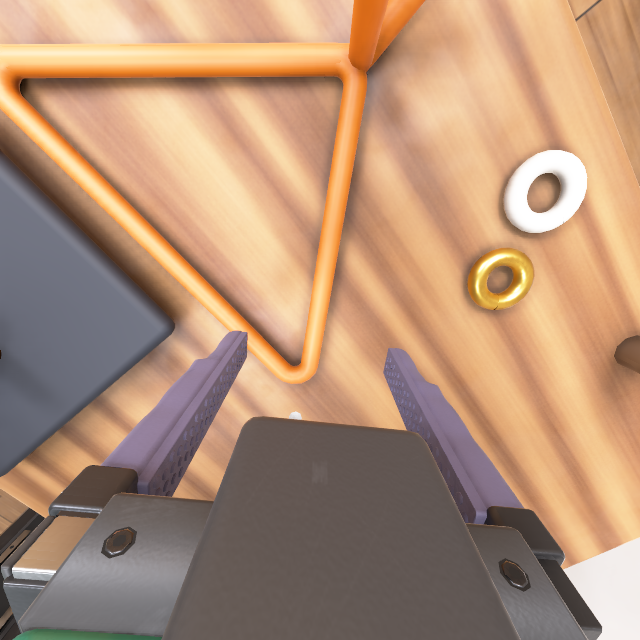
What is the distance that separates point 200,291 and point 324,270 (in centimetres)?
8.6

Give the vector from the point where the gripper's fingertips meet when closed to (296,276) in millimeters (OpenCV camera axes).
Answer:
(-15, -50, 37)

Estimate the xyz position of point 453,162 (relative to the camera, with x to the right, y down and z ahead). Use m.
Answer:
(0.084, -0.099, 0.180)

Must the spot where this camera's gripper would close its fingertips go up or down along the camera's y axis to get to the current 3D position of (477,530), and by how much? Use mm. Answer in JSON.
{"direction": "down", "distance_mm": 22}

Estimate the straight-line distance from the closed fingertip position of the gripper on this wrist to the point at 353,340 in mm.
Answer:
60

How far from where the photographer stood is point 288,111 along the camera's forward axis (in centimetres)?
17.2

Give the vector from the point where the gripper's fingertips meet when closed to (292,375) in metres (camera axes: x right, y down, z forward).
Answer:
(-0.019, 0.023, 0.049)

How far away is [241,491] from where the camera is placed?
3.5 cm

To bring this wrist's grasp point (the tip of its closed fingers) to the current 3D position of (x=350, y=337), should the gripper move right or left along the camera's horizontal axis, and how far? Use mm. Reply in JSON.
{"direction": "right", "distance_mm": 25}

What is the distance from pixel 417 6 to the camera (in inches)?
5.45

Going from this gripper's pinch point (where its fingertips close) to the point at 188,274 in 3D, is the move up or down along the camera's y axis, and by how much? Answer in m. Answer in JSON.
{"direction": "up", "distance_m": 0.050}

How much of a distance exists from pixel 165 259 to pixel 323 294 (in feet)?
0.349

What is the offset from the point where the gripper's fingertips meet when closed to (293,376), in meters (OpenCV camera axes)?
(-0.018, 0.024, 0.048)

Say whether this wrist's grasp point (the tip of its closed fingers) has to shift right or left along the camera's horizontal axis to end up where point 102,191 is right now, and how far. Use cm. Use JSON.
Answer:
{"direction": "left", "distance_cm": 13.1}

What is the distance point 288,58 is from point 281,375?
0.193m

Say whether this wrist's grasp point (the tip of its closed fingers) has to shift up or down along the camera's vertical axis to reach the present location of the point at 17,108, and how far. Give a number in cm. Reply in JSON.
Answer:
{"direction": "up", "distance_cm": 13.8}

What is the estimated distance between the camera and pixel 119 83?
0.549ft

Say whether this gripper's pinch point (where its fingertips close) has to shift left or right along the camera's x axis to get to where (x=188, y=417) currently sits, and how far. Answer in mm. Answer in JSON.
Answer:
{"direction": "left", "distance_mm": 41}

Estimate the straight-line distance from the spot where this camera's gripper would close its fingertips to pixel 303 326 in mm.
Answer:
53

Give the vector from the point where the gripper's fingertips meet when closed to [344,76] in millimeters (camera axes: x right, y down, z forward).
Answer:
(15, -155, -8)
